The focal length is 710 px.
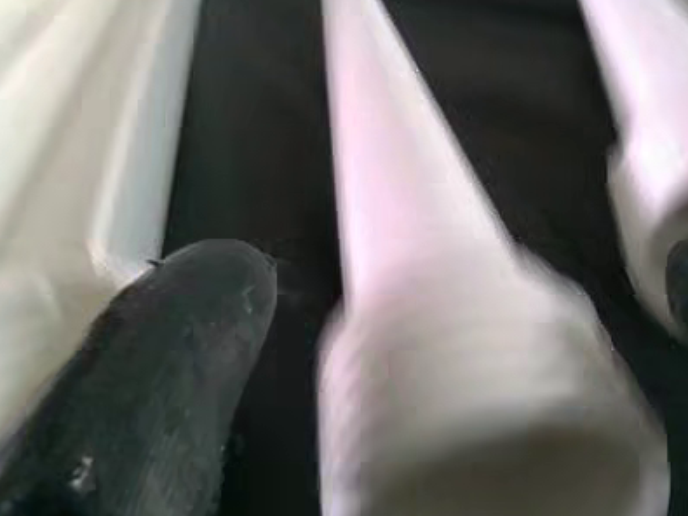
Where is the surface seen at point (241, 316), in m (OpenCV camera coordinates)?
(-0.012, 0.007, 0.088)

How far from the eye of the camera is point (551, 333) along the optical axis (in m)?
0.102

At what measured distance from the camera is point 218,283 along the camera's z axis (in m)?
0.087

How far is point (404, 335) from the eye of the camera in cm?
11.0

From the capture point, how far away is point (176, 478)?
70mm

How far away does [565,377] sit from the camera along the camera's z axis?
95 millimetres

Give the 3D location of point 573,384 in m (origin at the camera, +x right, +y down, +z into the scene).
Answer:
(0.031, 0.017, 0.095)

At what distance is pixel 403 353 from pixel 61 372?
0.051 metres

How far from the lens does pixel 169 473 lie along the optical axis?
6.9cm

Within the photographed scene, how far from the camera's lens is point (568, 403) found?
0.093 meters

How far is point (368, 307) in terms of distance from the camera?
0.123 meters

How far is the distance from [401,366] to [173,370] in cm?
4.2

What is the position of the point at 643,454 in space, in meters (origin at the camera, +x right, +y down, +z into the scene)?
(0.043, 0.028, 0.098)

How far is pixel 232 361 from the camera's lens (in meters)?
0.085
